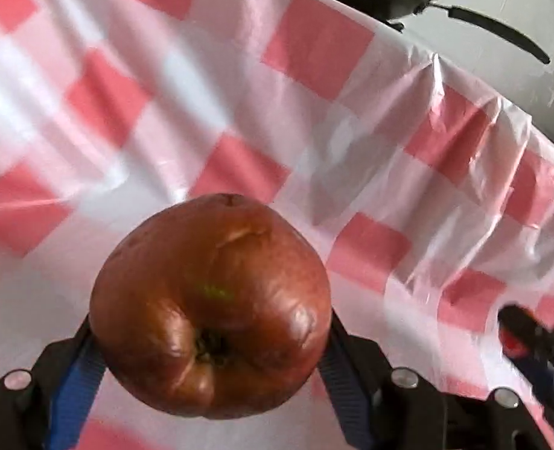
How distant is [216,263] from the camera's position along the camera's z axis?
71 millimetres

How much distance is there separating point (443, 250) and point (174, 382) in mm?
266

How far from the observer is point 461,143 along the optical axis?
239mm

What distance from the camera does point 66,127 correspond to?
7.80 inches

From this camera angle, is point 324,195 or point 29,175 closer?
point 29,175

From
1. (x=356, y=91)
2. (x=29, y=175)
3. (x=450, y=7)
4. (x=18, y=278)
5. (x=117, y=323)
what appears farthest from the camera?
(x=450, y=7)

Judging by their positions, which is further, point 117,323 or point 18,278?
point 18,278

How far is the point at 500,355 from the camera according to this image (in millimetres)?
283

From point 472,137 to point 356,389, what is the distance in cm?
22.3

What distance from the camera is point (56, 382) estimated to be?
0.062 metres

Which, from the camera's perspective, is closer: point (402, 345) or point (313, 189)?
point (402, 345)

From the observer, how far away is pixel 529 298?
0.299 meters

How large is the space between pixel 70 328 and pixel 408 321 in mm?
228

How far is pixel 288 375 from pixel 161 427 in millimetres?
88

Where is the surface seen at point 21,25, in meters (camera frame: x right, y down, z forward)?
(-0.152, -0.124, 0.164)

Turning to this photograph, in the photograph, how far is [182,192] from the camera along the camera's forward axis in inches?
10.12

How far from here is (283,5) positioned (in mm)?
211

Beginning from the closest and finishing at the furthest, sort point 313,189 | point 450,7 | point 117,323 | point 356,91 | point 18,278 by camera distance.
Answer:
point 117,323 → point 18,278 → point 356,91 → point 313,189 → point 450,7

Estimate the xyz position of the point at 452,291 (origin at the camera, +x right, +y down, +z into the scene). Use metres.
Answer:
(0.159, 0.059, 0.304)

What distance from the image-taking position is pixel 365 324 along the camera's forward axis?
0.239m

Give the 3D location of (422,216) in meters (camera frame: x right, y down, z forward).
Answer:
(0.114, -0.006, 0.276)

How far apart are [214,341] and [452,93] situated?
0.230 meters
